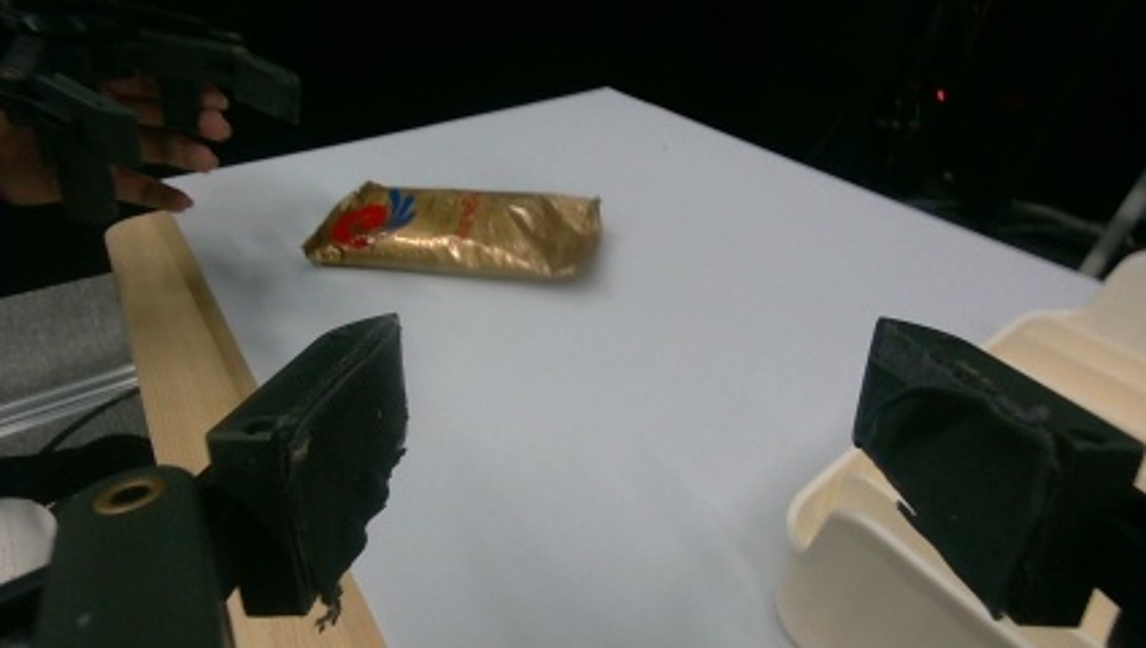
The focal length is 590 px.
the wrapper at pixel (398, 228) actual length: 19.6 cm
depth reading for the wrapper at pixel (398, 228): 39.8 cm
